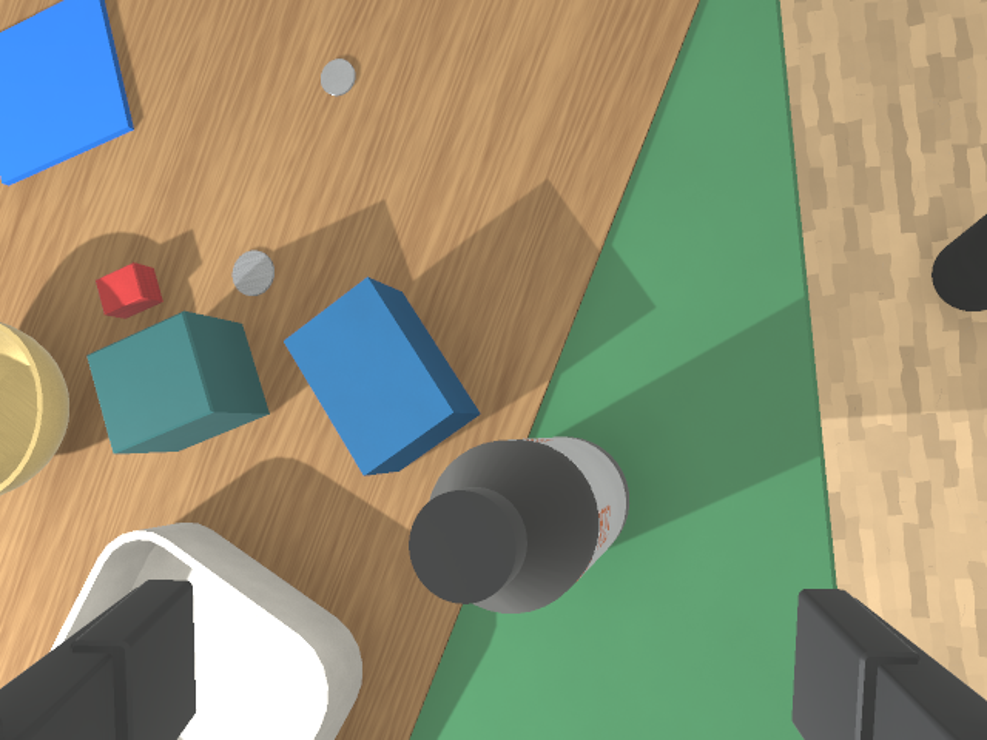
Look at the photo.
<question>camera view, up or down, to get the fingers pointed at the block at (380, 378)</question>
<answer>Direction: up.</answer>
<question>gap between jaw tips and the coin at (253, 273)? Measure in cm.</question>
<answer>Distance is 32.8 centimeters.</answer>
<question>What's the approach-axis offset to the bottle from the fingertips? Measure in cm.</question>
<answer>9.3 centimeters forward.</answer>
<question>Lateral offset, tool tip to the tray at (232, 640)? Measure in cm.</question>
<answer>I'd say 13.2 centimeters to the left.</answer>
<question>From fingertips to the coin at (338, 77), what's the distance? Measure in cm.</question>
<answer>Around 35.2 centimeters to the coin at (338, 77).</answer>
